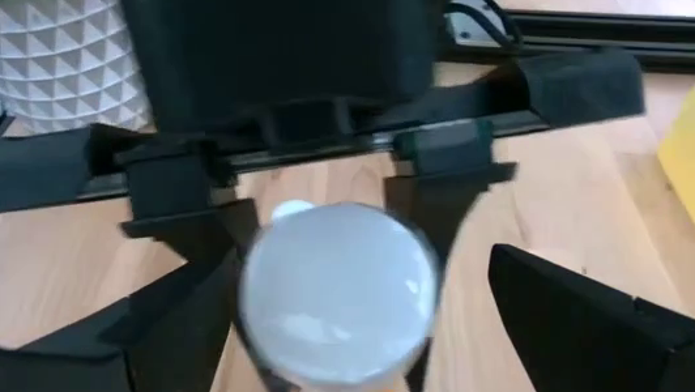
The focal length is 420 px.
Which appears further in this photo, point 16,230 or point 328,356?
point 16,230

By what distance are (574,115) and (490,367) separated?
184 millimetres

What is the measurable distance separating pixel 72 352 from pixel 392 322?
60mm

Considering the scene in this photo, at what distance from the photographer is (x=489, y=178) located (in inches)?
4.53

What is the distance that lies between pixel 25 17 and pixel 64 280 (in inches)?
6.45

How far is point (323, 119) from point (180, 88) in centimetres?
5.5

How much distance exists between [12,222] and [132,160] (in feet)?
0.82

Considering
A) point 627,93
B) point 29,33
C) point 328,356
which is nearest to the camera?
point 328,356

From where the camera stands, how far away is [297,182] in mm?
322

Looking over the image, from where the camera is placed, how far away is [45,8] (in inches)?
9.40

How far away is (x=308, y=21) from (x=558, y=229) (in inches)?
11.75

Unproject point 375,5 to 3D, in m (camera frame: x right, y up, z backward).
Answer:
(0.004, 0.028, -0.061)

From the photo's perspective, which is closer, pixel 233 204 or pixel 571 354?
pixel 571 354

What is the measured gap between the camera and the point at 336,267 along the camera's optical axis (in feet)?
0.32

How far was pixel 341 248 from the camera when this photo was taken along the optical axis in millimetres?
101

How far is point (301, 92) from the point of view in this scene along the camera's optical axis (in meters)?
0.06

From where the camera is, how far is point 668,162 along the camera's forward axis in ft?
1.13

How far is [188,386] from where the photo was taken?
0.08 meters

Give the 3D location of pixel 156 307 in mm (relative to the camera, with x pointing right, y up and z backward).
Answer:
(-32, -19, -68)

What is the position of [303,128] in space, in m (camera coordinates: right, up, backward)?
(-0.012, 0.018, -0.114)

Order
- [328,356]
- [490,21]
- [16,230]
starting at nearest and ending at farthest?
1. [328,356]
2. [16,230]
3. [490,21]

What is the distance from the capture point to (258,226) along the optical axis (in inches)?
6.00

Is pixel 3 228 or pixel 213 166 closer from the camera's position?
pixel 213 166
